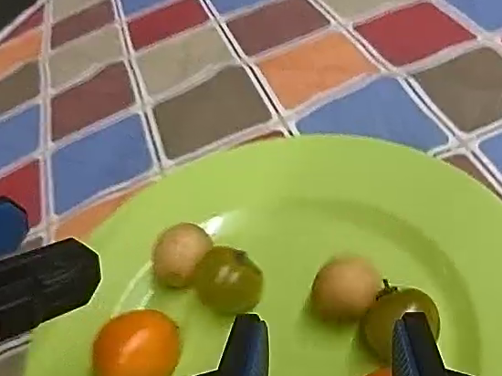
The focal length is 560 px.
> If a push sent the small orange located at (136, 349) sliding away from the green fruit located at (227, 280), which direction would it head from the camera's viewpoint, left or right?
left
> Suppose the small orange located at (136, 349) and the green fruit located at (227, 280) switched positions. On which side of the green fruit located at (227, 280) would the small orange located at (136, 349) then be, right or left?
right
